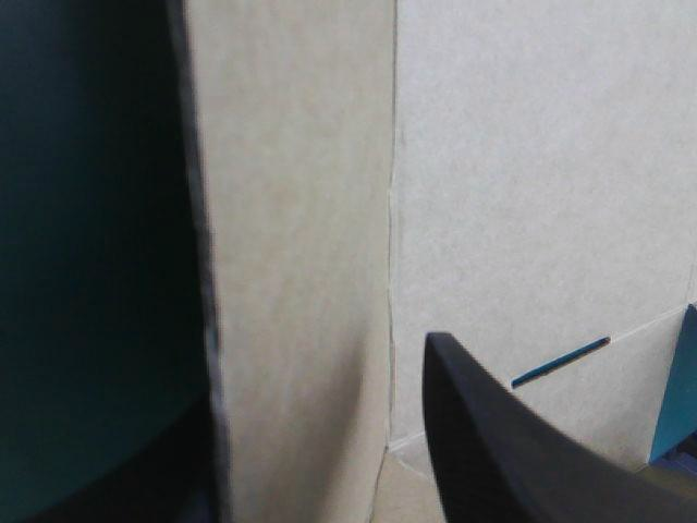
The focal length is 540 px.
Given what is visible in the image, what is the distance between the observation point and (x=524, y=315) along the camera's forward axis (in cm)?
20.4

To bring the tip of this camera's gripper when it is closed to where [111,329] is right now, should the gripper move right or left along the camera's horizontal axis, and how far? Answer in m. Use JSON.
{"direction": "left", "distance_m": 0.055}

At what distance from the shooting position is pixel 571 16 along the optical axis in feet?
0.558

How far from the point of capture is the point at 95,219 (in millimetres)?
118

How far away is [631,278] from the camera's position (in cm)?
23.3

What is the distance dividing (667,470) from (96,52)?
0.342 meters

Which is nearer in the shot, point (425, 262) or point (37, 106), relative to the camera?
point (37, 106)

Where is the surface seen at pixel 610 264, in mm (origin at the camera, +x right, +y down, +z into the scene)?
(109, 12, 222)

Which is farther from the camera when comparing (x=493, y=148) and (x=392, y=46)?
(x=493, y=148)

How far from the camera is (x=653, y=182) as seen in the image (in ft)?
0.719

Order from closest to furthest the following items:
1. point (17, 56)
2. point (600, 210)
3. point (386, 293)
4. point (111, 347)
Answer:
1. point (17, 56)
2. point (111, 347)
3. point (386, 293)
4. point (600, 210)

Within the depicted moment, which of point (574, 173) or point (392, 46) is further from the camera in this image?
point (574, 173)

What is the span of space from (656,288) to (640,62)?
107 millimetres

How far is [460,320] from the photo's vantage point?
188 mm

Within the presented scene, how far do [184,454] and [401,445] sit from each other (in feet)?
0.429

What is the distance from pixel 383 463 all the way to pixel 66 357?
0.346 ft

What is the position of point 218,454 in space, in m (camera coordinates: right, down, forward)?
(-0.017, 0.030, 0.074)

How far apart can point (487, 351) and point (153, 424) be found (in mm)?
119

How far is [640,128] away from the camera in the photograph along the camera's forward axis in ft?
0.668

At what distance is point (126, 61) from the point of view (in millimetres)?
113

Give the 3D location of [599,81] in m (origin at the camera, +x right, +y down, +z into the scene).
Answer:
(0.087, -0.052, 0.185)

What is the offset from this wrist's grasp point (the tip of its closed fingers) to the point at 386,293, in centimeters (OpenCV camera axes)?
(1.1, -1.4, 4.2)

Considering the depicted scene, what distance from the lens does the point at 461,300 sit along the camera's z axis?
185mm

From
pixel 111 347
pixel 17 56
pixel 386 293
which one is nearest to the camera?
pixel 17 56

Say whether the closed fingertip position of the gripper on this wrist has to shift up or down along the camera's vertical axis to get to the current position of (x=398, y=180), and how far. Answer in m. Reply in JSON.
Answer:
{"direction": "up", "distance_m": 0.047}

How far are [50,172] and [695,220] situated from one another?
0.255m

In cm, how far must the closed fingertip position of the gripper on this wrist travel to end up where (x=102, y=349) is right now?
5.8
